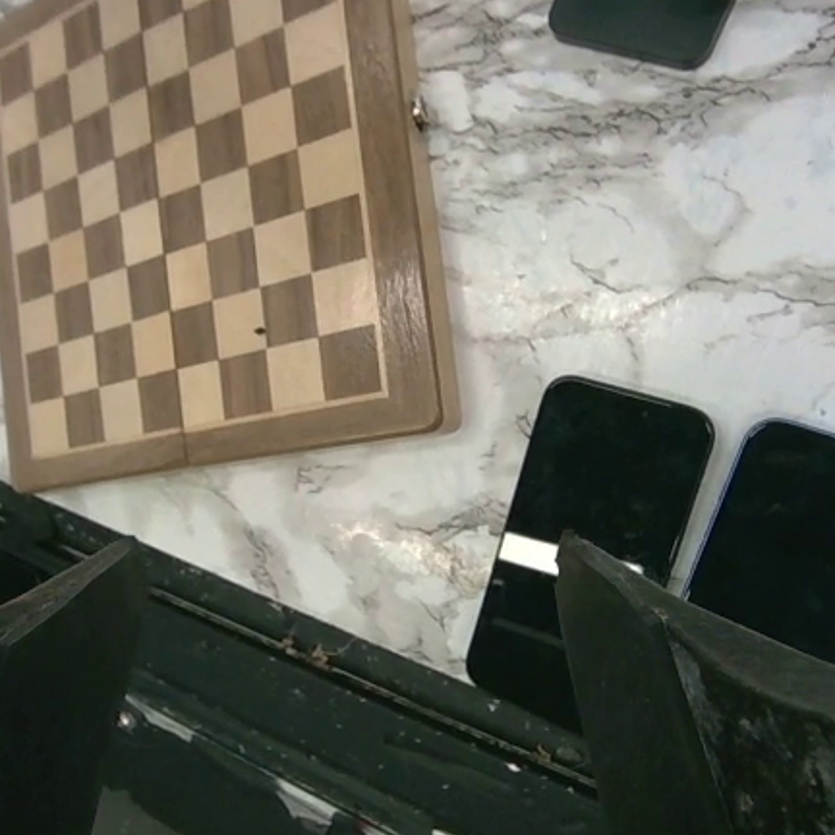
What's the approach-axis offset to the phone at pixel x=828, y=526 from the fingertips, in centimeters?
Still 7.7 centimeters.
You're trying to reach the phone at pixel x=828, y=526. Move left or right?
From what I can see, right.
